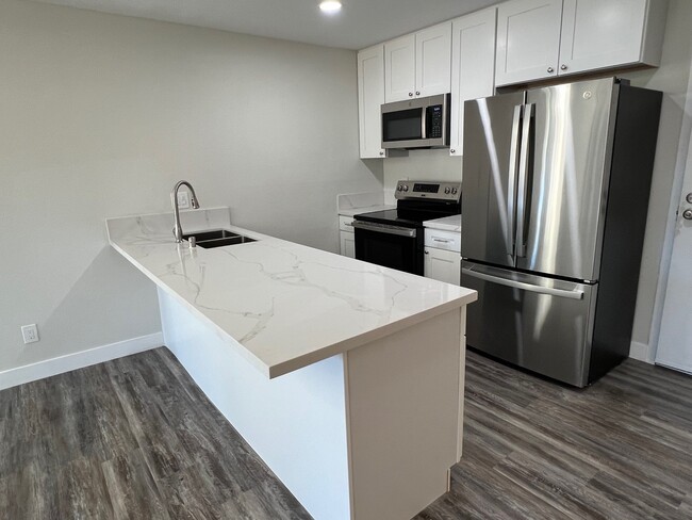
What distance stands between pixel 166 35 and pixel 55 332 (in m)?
2.17

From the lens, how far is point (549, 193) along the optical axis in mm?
2414

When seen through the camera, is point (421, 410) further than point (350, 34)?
No

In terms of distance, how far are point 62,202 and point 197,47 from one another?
143cm

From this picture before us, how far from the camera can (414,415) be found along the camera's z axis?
155 centimetres

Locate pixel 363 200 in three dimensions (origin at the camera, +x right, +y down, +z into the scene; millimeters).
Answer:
(174, -585, 4230)

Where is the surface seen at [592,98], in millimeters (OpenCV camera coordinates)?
(1261, -825, 2186)

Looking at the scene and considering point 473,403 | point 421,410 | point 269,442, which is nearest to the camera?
point 421,410

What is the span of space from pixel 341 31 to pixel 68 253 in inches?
99.5

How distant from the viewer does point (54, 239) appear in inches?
110

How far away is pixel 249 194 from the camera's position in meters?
3.51

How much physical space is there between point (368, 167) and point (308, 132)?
780 mm

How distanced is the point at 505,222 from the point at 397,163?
1.80m

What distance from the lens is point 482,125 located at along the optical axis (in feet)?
8.81

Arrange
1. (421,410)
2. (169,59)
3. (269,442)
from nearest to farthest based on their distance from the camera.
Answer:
(421,410)
(269,442)
(169,59)

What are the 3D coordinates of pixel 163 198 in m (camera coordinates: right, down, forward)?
(-1.33, -0.45, 3.11)

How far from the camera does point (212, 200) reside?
3.32 metres

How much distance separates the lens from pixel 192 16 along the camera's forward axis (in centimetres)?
285

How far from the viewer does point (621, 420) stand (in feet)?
7.32

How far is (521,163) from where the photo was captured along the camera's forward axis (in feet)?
8.18

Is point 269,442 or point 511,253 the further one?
point 511,253

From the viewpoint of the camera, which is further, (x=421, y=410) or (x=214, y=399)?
(x=214, y=399)

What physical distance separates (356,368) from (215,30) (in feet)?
9.52
